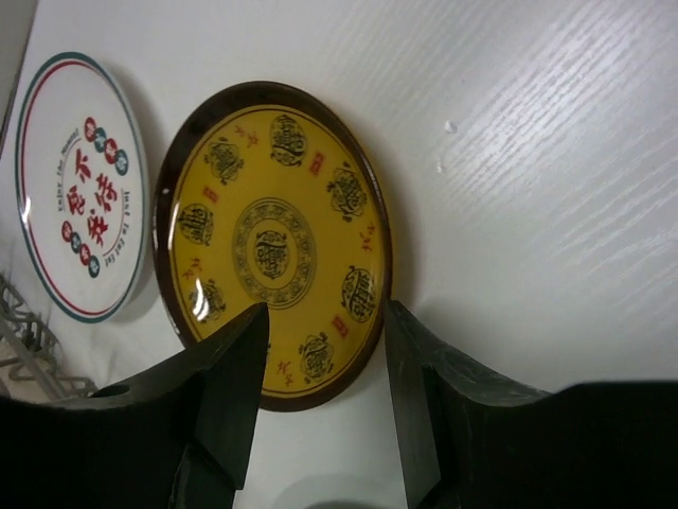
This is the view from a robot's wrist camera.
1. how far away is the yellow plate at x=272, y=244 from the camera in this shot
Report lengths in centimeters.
20.0
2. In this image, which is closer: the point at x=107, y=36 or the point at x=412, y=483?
point at x=412, y=483
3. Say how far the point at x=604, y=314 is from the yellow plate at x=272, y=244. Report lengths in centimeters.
13.7
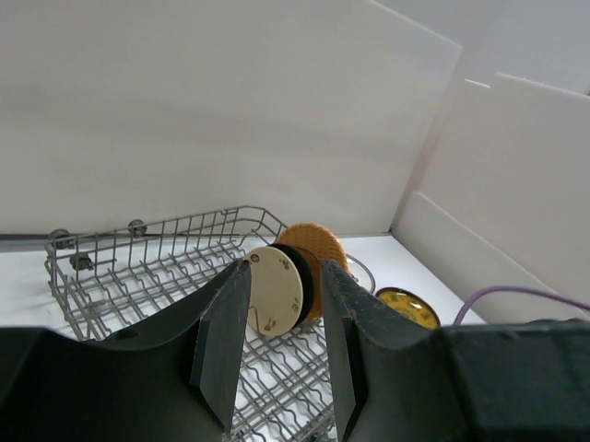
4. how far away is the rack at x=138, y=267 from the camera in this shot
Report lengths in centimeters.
64.9
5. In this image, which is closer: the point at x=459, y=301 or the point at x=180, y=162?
point at x=180, y=162
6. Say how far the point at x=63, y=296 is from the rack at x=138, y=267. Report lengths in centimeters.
13.0
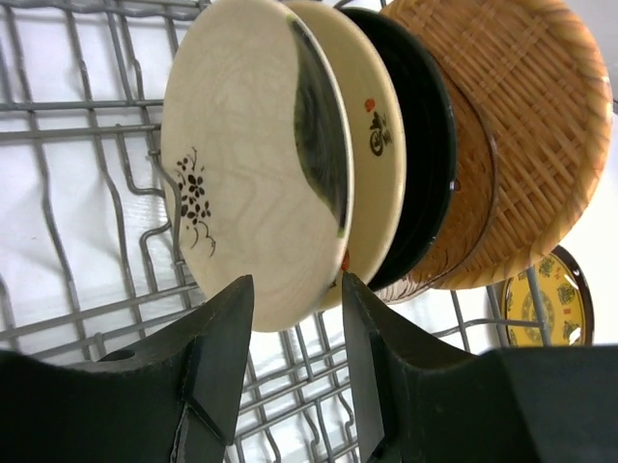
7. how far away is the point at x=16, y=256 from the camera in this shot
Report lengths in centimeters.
19.6
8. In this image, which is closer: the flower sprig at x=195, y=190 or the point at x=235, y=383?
point at x=235, y=383
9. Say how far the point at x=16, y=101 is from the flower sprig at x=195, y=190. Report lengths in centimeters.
10.7
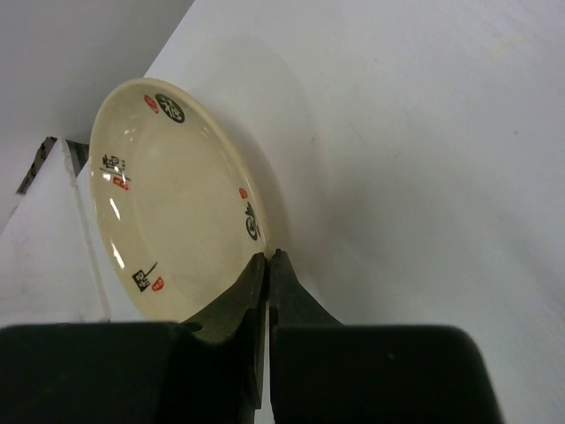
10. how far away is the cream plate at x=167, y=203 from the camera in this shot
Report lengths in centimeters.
20.0
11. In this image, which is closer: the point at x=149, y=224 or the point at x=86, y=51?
point at x=149, y=224
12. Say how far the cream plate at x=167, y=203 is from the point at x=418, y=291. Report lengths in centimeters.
14.1
